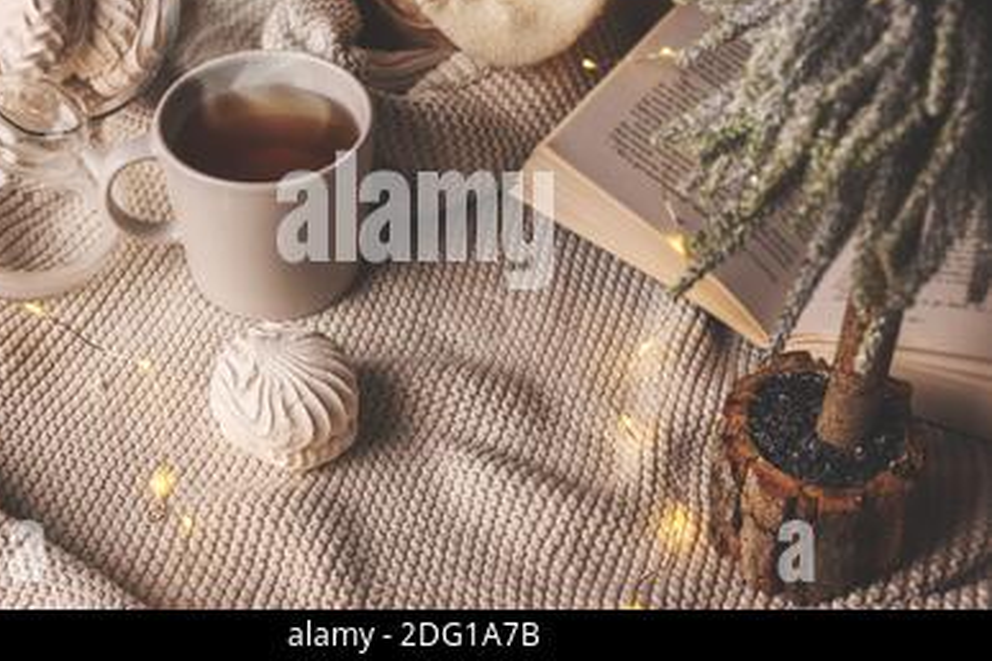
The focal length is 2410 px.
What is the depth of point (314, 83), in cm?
98.2
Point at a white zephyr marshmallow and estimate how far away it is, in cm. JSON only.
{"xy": [285, 398], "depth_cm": 91.4}
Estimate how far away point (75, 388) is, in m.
0.959
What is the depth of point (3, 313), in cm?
97.6
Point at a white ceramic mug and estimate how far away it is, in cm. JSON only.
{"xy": [249, 206], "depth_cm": 93.6}
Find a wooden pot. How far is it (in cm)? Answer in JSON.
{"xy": [826, 511], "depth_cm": 85.4}
